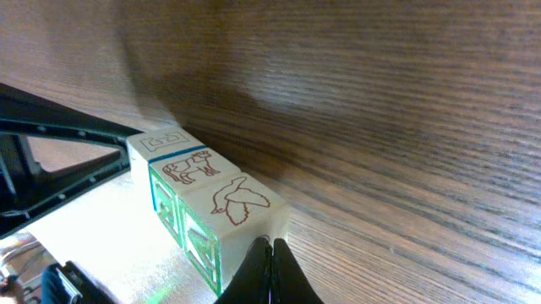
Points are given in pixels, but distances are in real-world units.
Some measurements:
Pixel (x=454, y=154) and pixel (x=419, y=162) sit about 1.0 centimeters from each other.
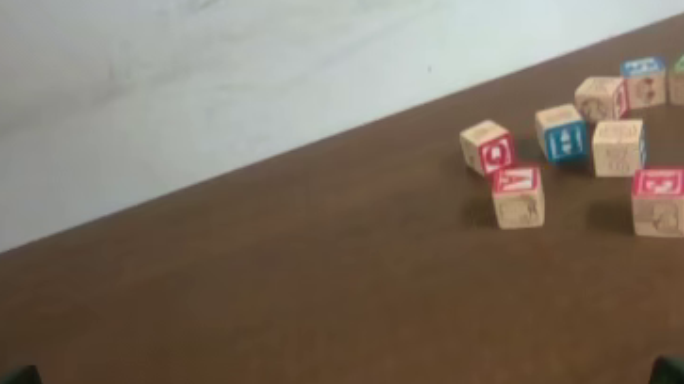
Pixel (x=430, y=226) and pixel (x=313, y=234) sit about 9.8 centimeters from each other.
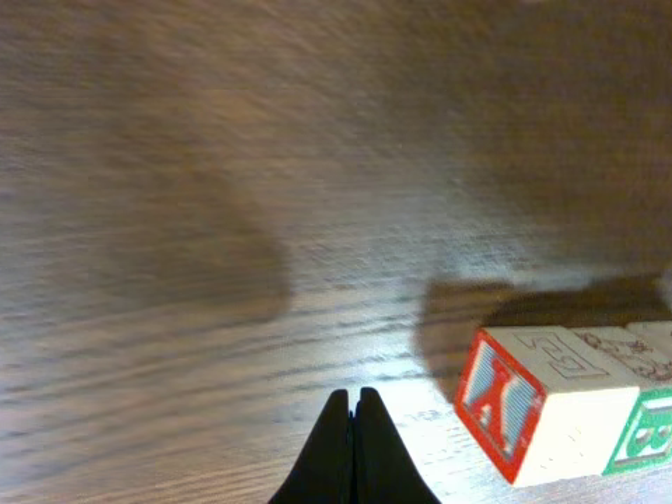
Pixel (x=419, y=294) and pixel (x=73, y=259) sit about 7.9 centimeters from each other.
